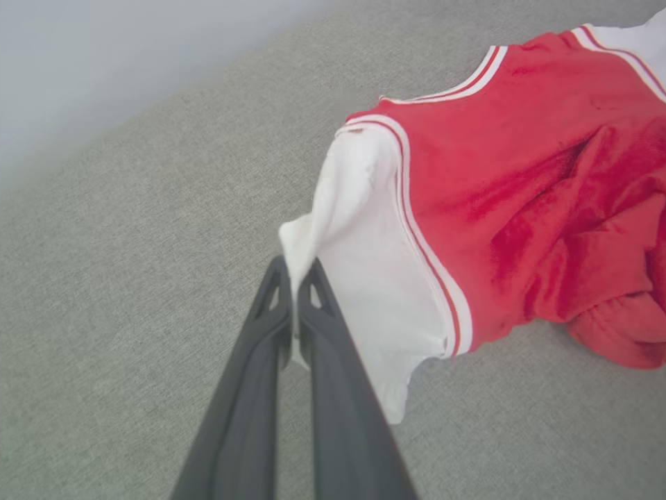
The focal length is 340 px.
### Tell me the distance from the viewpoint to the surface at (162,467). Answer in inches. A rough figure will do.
It's about 8 in away.

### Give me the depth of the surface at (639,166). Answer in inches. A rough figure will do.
Looks like 9 in.

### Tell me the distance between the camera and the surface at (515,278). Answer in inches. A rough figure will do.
That's 8 in.

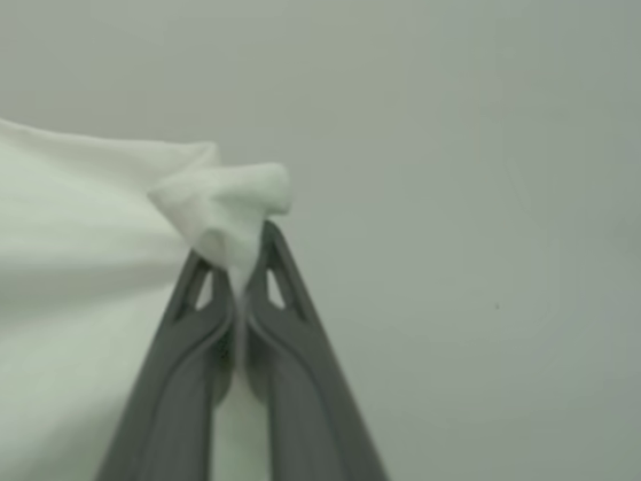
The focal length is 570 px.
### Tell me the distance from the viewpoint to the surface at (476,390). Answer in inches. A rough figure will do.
It's about 19 in away.

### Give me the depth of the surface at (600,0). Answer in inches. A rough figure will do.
Looks like 18 in.

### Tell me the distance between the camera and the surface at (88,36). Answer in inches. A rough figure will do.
That's 17 in.

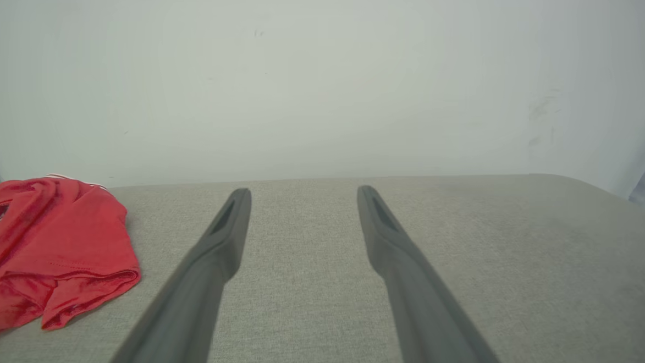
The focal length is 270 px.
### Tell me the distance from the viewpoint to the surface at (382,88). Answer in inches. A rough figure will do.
It's about 25 in away.

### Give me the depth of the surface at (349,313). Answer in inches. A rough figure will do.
Looks like 10 in.

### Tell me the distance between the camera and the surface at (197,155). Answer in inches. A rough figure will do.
That's 25 in.

